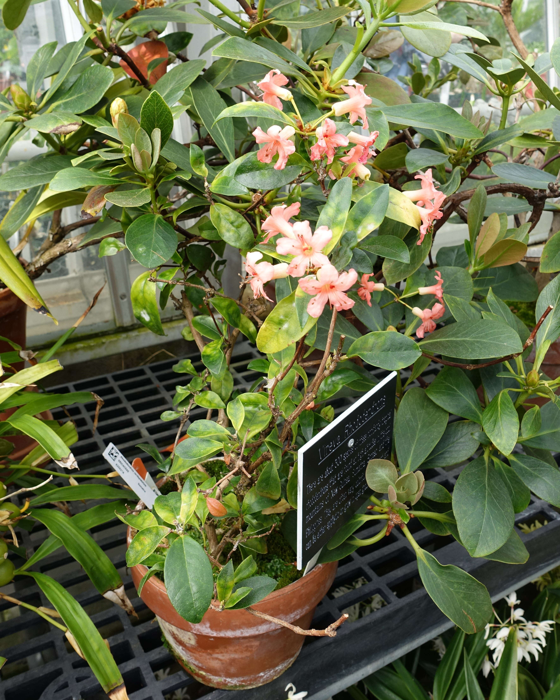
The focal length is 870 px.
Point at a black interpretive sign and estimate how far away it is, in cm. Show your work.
Pixel: (341, 467)
Endpoints: (297, 568), (393, 372)
Span in pixels = sqrt((393 - 297)**2 + (568 - 372)**2) = 218 px
True span ~ 22.5 cm
Distance from the camera = focal length * true span / span in pixels = 870 * 22.5 / 218 = 89.8 cm
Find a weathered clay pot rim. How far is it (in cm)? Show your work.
Pixel: (262, 602)
Endpoints: (135, 567), (311, 582)
Span in pixels = sqrt((311 - 135)**2 + (582 - 567)**2) = 177 px
True span ~ 18.6 cm
Distance from the camera = focal length * true span / span in pixels = 870 * 18.6 / 177 = 91.4 cm
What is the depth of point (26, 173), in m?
0.963
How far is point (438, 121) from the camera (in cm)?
86.7
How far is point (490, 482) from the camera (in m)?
0.915
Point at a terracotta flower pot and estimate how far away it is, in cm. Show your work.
Pixel: (239, 631)
Endpoints: (167, 639), (310, 622)
Span in pixels = sqrt((310 - 167)**2 + (639 - 622)**2) = 144 px
True span ~ 15.4 cm
Distance from the camera = focal length * true span / span in pixels = 870 * 15.4 / 144 = 93.0 cm
